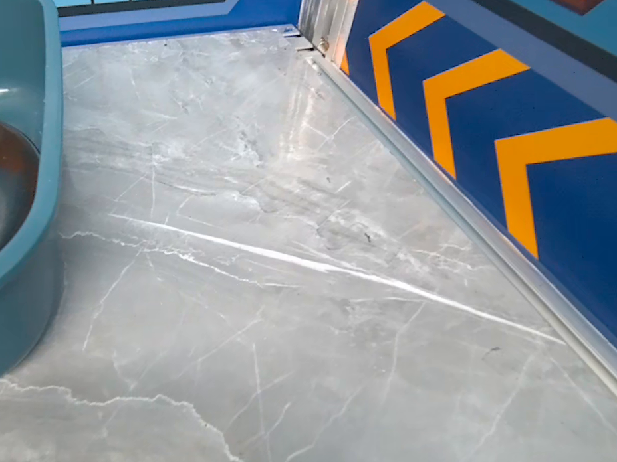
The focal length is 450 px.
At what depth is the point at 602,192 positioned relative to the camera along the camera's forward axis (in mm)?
313

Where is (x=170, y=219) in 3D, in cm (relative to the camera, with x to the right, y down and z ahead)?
(-7.8, -0.6, 24.2)

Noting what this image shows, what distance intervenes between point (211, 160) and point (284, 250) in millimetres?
81

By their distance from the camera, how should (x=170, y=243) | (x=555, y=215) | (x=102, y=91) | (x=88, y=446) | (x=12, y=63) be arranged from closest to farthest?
(x=88, y=446) → (x=170, y=243) → (x=12, y=63) → (x=102, y=91) → (x=555, y=215)

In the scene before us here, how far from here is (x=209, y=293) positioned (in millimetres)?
216

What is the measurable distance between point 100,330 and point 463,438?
15.7cm

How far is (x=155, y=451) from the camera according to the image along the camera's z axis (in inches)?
6.31

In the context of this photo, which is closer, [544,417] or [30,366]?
[30,366]

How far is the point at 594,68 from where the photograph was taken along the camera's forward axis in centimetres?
30.7

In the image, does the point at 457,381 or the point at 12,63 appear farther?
the point at 12,63

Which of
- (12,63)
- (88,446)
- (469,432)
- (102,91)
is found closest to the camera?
(88,446)

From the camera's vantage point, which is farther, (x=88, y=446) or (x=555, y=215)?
(x=555, y=215)

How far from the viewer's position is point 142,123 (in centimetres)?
29.7

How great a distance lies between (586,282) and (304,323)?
19.9 centimetres

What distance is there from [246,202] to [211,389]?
11.3 cm

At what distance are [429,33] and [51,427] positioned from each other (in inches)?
15.02

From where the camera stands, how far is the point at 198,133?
30.1 cm

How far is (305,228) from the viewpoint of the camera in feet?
0.86

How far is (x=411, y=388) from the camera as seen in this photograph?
0.21 meters

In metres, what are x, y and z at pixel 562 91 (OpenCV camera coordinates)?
(0.145, -0.078, 0.324)

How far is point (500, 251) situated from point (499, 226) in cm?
9.4

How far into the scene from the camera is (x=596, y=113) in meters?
0.31

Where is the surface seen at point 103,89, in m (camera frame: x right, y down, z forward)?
(-0.155, -0.101, 0.315)
